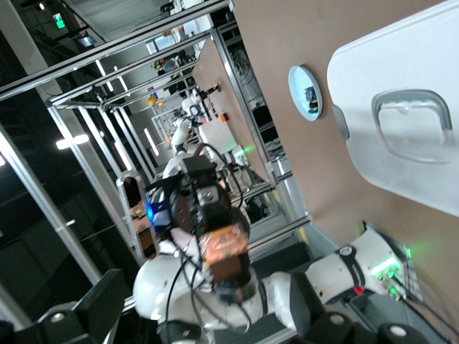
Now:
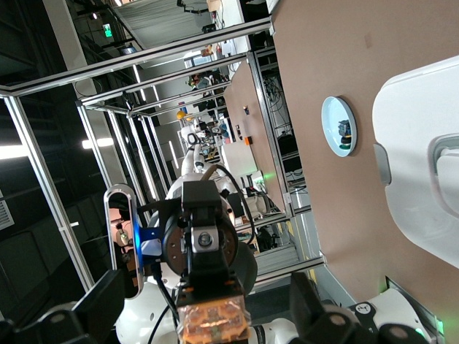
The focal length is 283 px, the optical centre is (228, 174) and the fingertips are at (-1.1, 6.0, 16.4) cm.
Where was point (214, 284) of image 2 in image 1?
[220, 223]
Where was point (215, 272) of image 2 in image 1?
[219, 215]
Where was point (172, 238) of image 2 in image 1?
[179, 205]
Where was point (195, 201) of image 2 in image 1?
[196, 170]
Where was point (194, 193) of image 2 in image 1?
[194, 164]
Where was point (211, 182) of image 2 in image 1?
[203, 156]
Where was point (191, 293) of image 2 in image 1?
[206, 229]
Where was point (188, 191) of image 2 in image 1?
[189, 164]
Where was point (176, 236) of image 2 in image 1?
[182, 203]
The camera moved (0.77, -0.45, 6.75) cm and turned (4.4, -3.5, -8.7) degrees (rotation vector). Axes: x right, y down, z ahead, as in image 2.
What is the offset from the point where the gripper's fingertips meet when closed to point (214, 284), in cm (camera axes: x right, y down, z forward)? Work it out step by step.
Same point in image 1: (220, 223)
Lens distortion: small
Without the rotation = (220, 223) rotated by (-4.4, 3.5, 8.7) degrees = (228, 245)
Disparity in y = 245 - 284 = -39 px
Pixels from centre = 245 - 174 = 71 px
Depth = (focal length * move down - pixels from centre * move ahead) / disparity = (283 * (-0.45) - 71 * 6.75) / (-39) = (-127.35 - 479.25) / (-39) = -606.6 / (-39) = 15.6 cm
Right of the camera = (x - centre x) * depth / focal length = (214 - 228) * 15.6 / 283 = -0.8 cm
Down from the camera = (y - centre y) * depth / focal length = (284 - 174) * 15.6 / 283 = 6.1 cm
Offset = (right, down, depth) - fingertips = (-0.8, 6.1, 15.6) - (-1.1, 6.0, 16.4) = (0.3, 0.1, -0.8) cm
Would the fingertips close on that exact spot? yes
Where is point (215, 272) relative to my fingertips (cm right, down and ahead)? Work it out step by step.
Same point in image 1: (219, 215)
Lens distortion: small
Without the rotation = (219, 215) rotated by (-4.4, 3.5, 8.7) degrees = (228, 237)
Disparity in y = 237 - 272 = -35 px
Pixels from centre = 237 - 174 = 63 px
Depth = (focal length * move down - pixels from centre * move ahead) / disparity = (283 * (-0.45) - 63 * 6.75) / (-35) = (-127.35 - 425.25) / (-35) = -552.6 / (-35) = 15.8 cm
Right of the camera = (x - centre x) * depth / focal length = (215 - 228) * 15.8 / 283 = -0.7 cm
Down from the camera = (y - centre y) * depth / focal length = (272 - 174) * 15.8 / 283 = 5.5 cm
Offset = (right, down, depth) - fingertips = (-0.7, 5.5, 15.8) - (-1.1, 6.0, 16.4) = (0.4, -0.5, -0.6) cm
Would the fingertips close on that exact spot? yes
